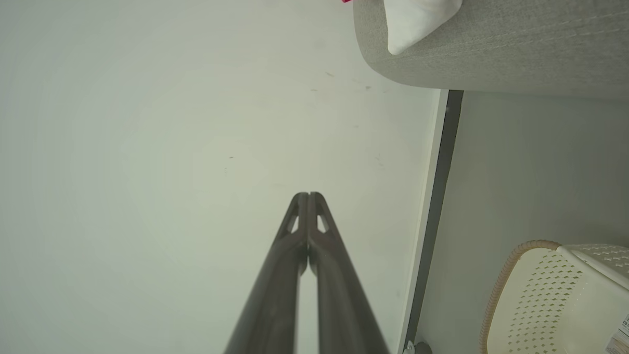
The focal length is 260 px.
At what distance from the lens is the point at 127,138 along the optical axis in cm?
58.9

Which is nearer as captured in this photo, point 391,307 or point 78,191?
point 78,191

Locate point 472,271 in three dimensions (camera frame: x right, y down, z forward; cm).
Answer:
(42.3, 25.3, 65.0)

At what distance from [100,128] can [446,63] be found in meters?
0.697

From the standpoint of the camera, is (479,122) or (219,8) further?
(479,122)

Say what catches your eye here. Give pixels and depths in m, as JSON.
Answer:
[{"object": "clothing", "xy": [420, 12], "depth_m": 0.173}]

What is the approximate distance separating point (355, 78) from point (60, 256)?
924 mm

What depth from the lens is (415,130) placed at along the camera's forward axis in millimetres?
670

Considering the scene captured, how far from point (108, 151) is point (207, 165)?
225 mm

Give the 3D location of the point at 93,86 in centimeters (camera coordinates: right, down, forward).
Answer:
(-47.7, -19.6, 54.1)

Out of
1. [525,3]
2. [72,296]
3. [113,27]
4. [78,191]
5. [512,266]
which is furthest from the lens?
[72,296]

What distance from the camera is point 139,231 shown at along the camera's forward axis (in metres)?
0.675

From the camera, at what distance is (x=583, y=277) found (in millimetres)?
369

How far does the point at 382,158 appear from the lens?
68.8cm

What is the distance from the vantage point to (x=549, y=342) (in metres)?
0.423

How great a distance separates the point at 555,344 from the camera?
1.384ft

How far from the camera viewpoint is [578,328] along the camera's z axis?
0.395 meters

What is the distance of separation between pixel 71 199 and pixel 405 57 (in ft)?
2.647
